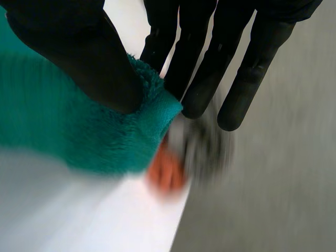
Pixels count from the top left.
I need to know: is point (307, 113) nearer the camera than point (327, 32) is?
no
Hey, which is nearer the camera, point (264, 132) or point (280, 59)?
point (280, 59)
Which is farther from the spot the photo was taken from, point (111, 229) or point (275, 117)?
point (275, 117)
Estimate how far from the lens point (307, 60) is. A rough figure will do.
approx. 22 inches
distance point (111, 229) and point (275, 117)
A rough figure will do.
approx. 23 inches
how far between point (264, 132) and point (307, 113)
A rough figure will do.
approx. 5 inches
